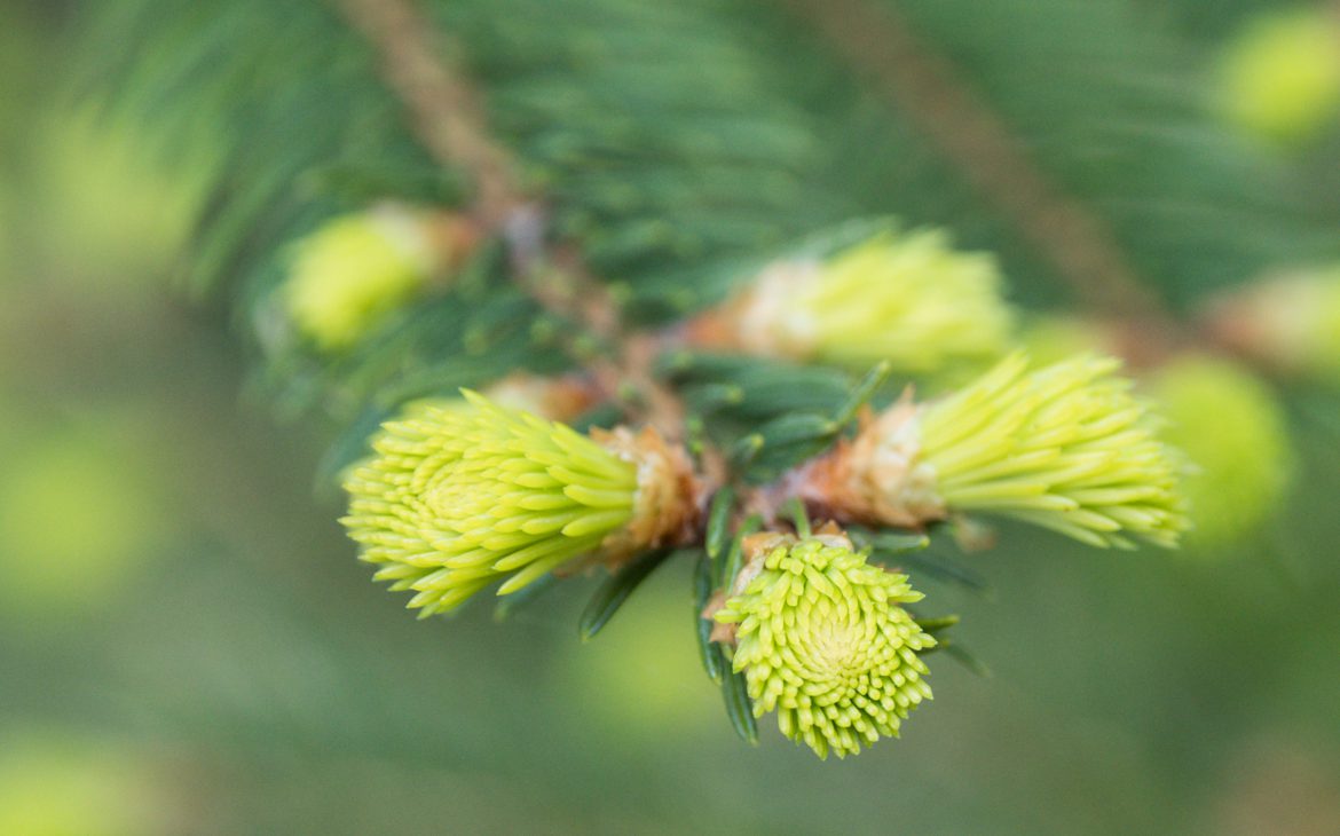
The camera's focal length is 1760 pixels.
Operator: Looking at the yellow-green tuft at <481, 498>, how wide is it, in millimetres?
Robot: Looks like 15 mm.
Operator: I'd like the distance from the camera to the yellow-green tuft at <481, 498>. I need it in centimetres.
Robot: It's 12.8 cm away.
